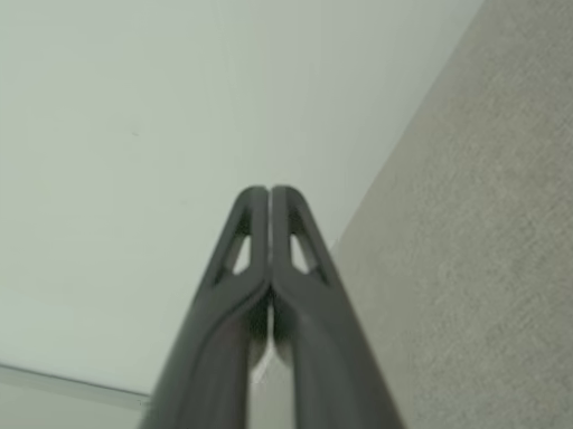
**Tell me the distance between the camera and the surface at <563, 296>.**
The depth is 8.9 in.

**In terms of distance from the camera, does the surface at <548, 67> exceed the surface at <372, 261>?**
No.

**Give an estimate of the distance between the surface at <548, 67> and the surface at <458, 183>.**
The distance is about 3.4 in.

